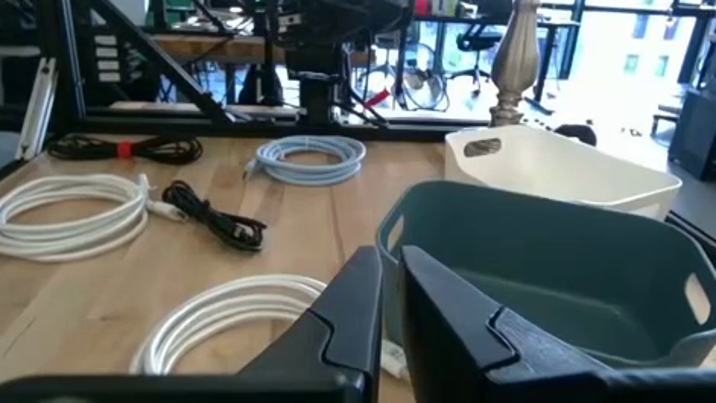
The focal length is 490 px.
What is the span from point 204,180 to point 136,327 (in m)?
0.264

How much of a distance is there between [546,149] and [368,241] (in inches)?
9.15

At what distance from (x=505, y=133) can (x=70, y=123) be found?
595mm

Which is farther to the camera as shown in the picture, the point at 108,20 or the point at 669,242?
the point at 108,20

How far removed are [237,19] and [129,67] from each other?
1.507ft

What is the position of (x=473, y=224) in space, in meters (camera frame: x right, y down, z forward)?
(0.096, 0.019, 0.412)

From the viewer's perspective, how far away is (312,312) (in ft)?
0.246

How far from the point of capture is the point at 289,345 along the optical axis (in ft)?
0.211

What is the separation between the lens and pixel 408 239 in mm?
396

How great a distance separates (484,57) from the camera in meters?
4.118

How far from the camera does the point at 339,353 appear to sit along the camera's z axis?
2.45 inches

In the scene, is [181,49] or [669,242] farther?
[181,49]

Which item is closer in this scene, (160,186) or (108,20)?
(160,186)

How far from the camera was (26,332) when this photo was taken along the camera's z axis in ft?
1.092

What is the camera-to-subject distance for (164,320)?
1.121ft

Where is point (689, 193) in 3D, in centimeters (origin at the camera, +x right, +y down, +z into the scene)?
(191.7, -4.5, 286.0)

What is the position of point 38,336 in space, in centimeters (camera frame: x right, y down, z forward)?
(-21.4, 9.0, 32.9)

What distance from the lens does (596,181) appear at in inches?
19.54

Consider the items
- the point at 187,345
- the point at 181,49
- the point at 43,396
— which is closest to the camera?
the point at 43,396

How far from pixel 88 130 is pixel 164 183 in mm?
233

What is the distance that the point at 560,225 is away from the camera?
390mm

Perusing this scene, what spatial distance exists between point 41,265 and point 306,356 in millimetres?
428

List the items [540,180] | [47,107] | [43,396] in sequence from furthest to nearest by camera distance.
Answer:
[47,107], [540,180], [43,396]
